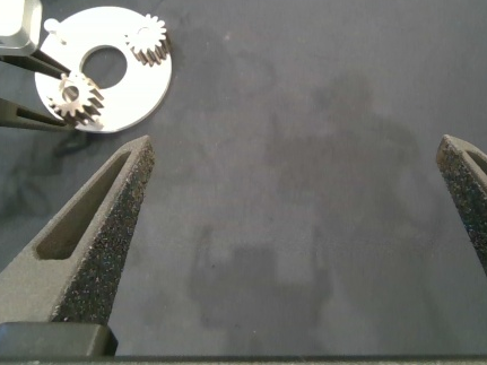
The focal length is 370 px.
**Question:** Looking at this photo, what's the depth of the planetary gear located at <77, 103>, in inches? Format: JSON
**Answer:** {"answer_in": 14}

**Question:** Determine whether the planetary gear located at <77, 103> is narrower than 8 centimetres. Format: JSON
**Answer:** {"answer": true}

